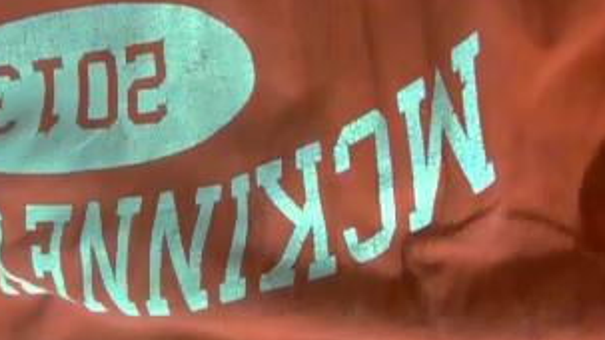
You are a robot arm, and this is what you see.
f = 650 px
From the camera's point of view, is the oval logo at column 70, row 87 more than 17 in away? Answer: No
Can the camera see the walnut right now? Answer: No
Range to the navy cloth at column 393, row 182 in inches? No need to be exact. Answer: Navy cloth not visible
